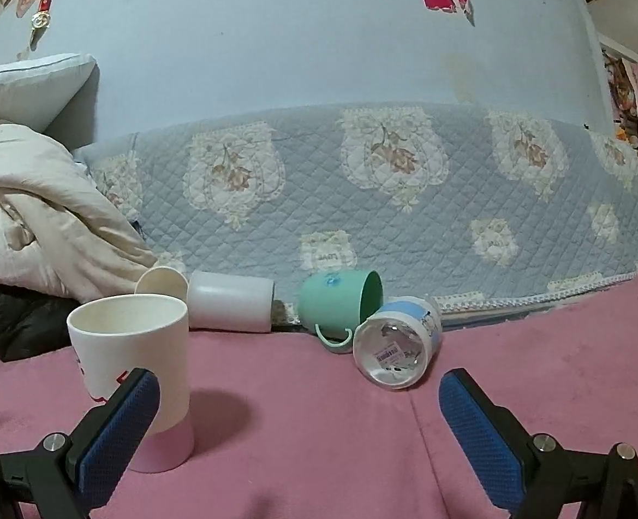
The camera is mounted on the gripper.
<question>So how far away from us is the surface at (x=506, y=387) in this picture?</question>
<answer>264 millimetres</answer>
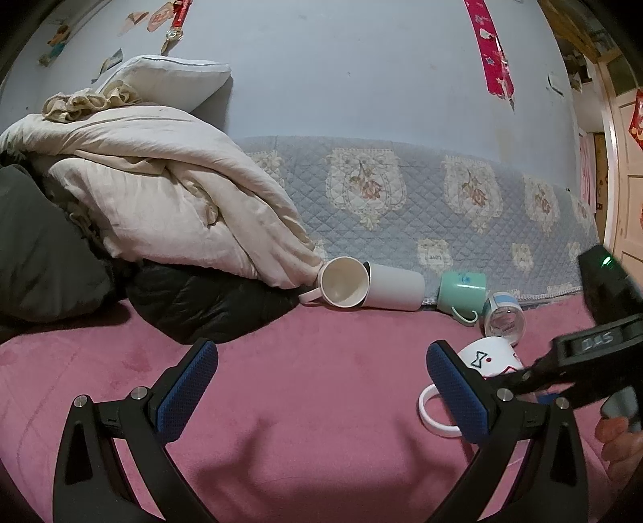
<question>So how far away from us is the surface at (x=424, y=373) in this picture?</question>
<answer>249 millimetres</answer>
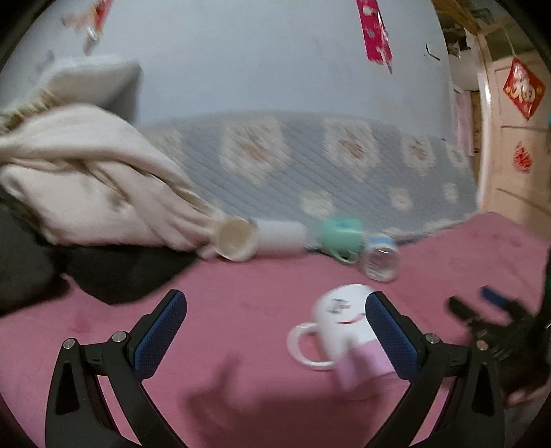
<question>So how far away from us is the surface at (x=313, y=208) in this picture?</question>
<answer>563 millimetres</answer>
